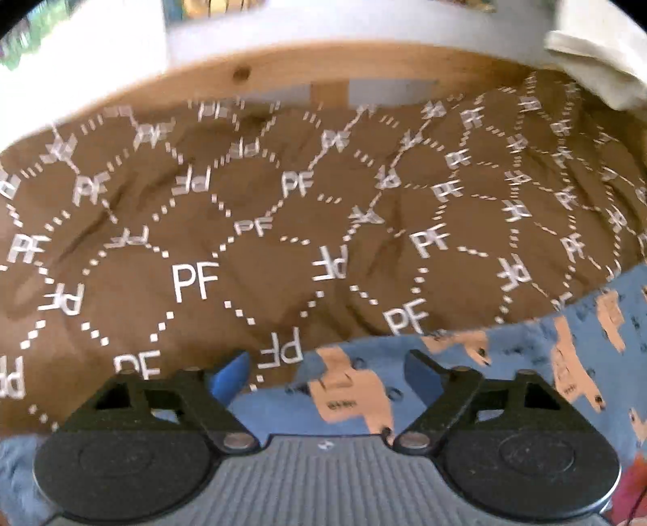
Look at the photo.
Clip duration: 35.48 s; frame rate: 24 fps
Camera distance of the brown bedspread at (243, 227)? 229 mm
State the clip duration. 35.48 s
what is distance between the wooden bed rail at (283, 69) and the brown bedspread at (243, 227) 214 mm
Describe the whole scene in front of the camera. A brown fabric with white dashed lines and lettering is spread out in front of a curved light wooden rail. Below it lies blue fabric printed with tan animal figures, and the gripper's two dark, round-padded fingers reach in from the bottom edge. A piece of white material is at the upper right, and a bit of red shows at the lower right.
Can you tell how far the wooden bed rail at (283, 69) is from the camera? 287 mm
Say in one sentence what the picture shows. A two-fingered gripper is held over brown and blue patterned fabrics lying next to a wooden rail.
